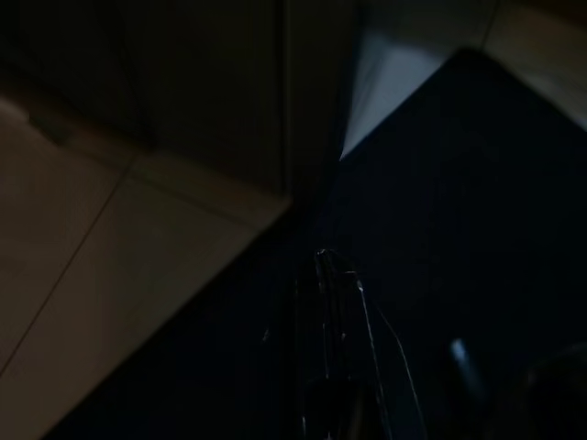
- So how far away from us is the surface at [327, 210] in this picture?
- Along the camera's viewing axis, the surface at [327, 210] is 78.8 cm out.
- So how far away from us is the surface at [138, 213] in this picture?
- Along the camera's viewing axis, the surface at [138, 213] is 80.0 cm out.
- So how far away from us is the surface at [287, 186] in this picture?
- Along the camera's viewing axis, the surface at [287, 186] is 72.2 cm out.
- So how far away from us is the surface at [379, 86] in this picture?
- Along the camera's viewing axis, the surface at [379, 86] is 86.5 cm out.
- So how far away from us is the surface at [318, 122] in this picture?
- Along the camera's viewing axis, the surface at [318, 122] is 44.7 cm out.
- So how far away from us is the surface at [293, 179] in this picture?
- Along the camera's viewing axis, the surface at [293, 179] is 67.1 cm out.
